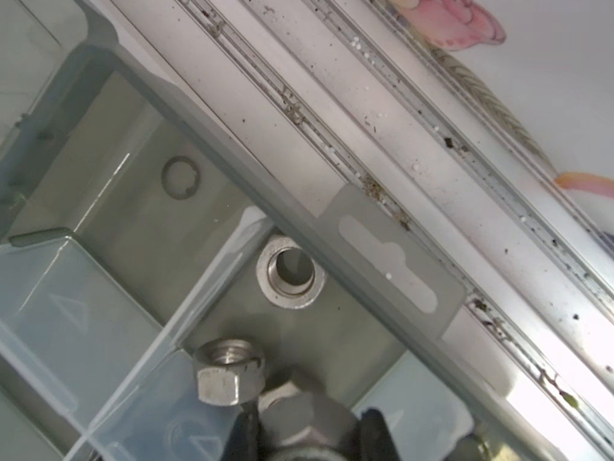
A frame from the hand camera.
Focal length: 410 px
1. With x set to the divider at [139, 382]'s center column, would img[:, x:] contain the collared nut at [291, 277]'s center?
Yes.
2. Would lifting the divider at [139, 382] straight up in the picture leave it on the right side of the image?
No.
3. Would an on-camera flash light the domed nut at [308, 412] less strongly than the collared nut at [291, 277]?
No.
